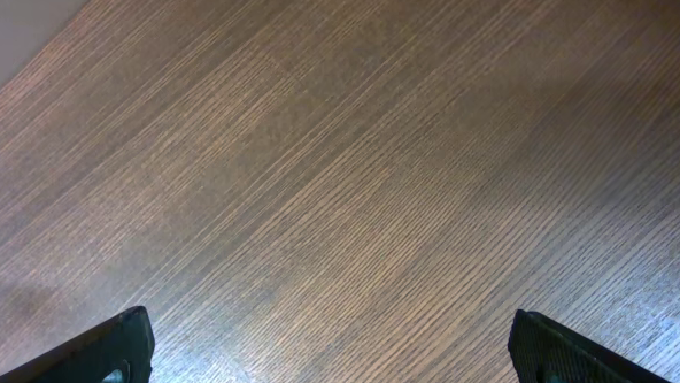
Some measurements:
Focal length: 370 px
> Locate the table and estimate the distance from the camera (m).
(344, 156), 0.26 m
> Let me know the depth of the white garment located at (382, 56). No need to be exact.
No white garment visible
